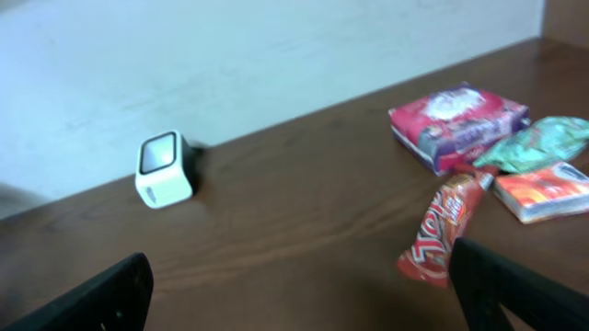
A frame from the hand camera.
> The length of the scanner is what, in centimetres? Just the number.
13.4
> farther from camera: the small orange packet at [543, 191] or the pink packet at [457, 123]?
pink packet
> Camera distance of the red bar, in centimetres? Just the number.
31.3
